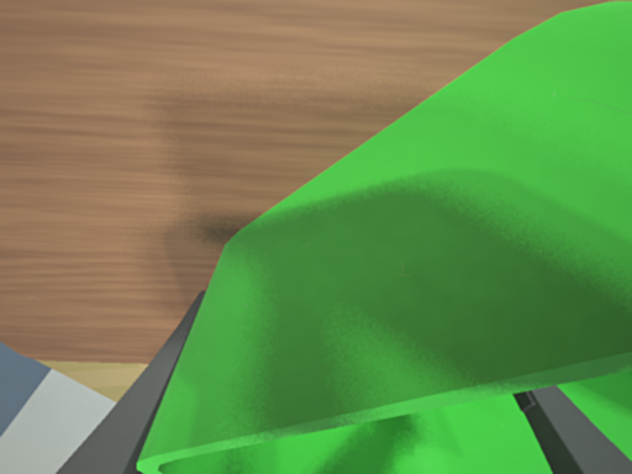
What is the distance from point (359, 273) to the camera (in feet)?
0.135

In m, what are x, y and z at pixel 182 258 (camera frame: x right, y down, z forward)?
(-0.051, 0.008, 0.100)

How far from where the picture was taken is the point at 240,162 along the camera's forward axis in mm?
74

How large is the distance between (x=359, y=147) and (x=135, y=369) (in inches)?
7.71

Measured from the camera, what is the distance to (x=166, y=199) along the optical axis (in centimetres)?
8.3

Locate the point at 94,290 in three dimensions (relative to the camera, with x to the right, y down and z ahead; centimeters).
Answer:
(-9.6, 2.3, 11.4)

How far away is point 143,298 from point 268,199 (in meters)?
0.081

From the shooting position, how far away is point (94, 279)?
109 mm

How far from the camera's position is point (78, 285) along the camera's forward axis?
4.41 inches

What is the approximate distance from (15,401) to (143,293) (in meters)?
0.458

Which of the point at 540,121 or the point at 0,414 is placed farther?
the point at 0,414

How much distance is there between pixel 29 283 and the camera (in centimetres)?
11.1

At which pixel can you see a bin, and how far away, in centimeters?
(430,283), 3.3 centimeters

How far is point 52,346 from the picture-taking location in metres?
0.148

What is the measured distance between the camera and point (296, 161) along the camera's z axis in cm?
7.4

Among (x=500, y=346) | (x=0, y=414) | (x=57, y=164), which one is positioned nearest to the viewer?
(x=500, y=346)

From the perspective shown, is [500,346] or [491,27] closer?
[500,346]

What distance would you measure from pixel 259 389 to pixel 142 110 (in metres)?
0.070
